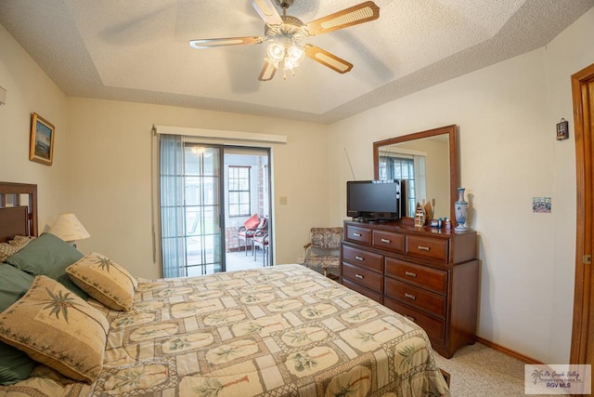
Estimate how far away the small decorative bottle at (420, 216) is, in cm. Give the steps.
Edge pixels: (420, 203), (418, 227)
True size ≈ 25.7 cm
Size in the image = √((420 - 418)² + (227 - 203)²) = 24 px
Focal length ≈ 250 px
Distance from the camera = focal length · true size / size in the image = 250 · 25.7 / 24 = 267.7 cm
